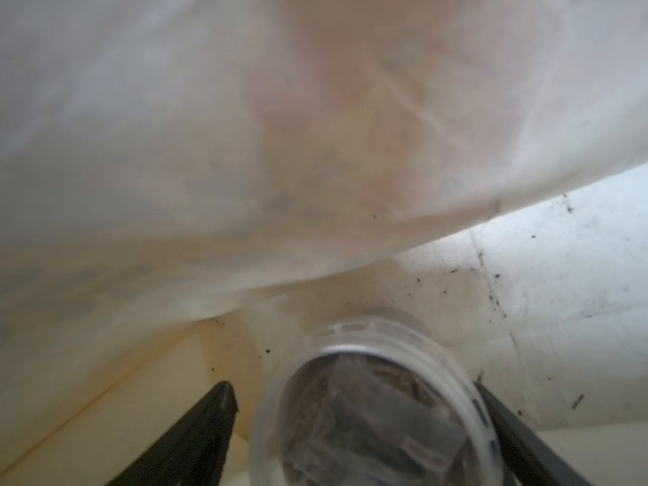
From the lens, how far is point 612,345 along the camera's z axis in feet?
0.332

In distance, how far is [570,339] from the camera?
108 mm

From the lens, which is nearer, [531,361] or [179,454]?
[179,454]

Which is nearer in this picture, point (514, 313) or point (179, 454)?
point (179, 454)

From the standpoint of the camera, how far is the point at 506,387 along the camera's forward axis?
115 mm

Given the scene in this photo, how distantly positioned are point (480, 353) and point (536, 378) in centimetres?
2.3

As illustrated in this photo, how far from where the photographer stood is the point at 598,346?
10.3cm

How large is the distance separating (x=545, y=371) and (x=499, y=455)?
0.061m

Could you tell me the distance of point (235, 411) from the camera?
10.3 cm

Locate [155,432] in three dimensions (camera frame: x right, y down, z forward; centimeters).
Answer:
(-9.2, 9.7, 15.8)

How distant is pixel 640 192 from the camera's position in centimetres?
10.3

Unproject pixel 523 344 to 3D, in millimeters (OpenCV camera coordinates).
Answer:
(90, 43, 115)

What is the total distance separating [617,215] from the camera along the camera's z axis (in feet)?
0.348

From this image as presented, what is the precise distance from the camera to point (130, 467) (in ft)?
0.213

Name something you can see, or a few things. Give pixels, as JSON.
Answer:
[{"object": "seed jar", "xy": [375, 421]}]

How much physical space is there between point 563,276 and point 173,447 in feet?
0.502

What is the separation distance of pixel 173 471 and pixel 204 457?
0.74 inches
